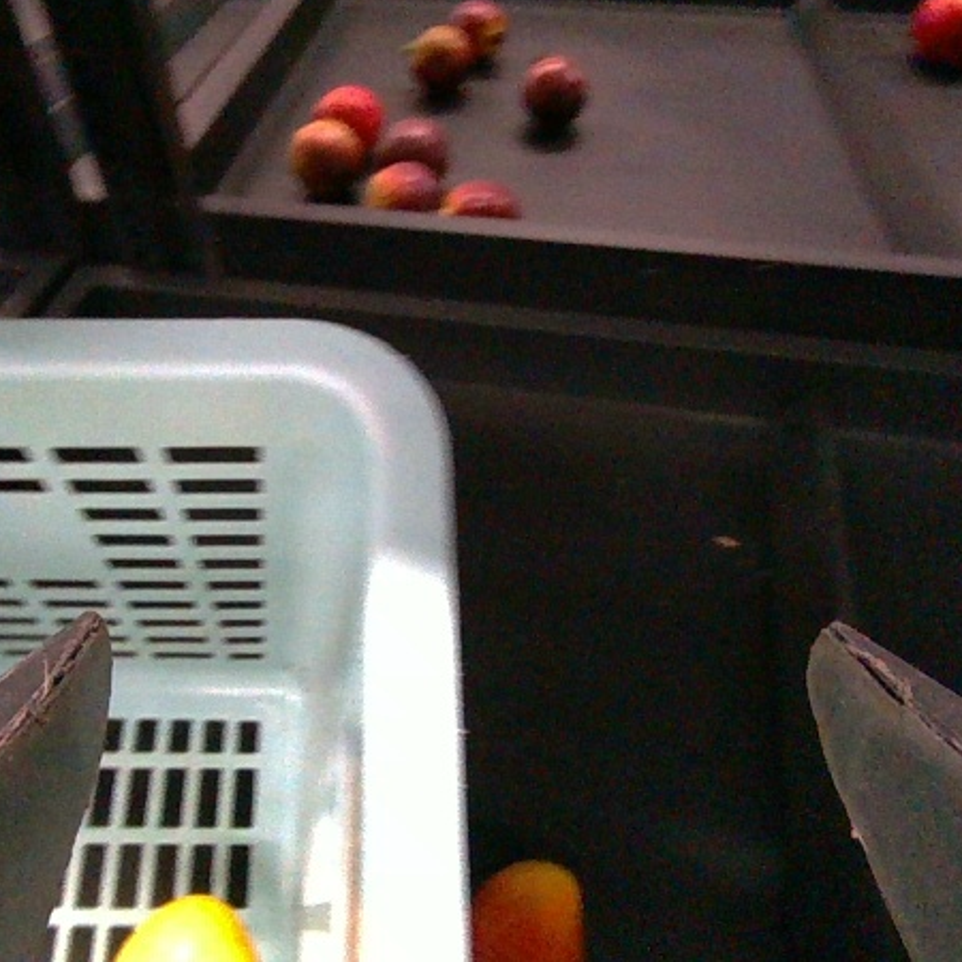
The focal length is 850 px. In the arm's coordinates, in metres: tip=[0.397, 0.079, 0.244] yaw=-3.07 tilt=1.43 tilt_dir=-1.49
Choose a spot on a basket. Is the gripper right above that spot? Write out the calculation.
Basket: at (411, 556)
Where the gripper would land: (448, 899)
Gap right in the picture ≈ -0.005 m
Gap up in the picture ≈ 0.065 m
Picture right, in the arm's axes = (cos(yaw), sin(yaw)) = (cos(-3.07), sin(-3.07)) = (-0.997, -0.072)
Picture up, in the arm's axes = (-sin(yaw), cos(yaw)) = (0.072, -0.997)
Move = gap right × picture right + gap up × picture up = -0.005 × (-0.997, -0.072) + 0.065 × (0.072, -0.997) = (0.010, -0.064) m
New position = tip + move = (0.397, 0.079) + (0.010, -0.064) = (0.407, 0.015) m
Length of the move = √(0.010² + (-0.064)²) = 0.065 m
Lined up (within 0.02 m)? 0.065 ≥ 0.02, so no
